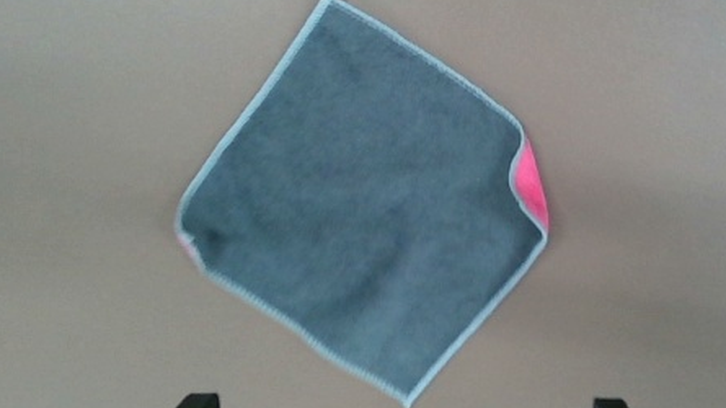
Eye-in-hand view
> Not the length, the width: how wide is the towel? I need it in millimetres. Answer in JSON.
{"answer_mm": 238}
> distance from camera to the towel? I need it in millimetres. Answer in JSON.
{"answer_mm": 472}
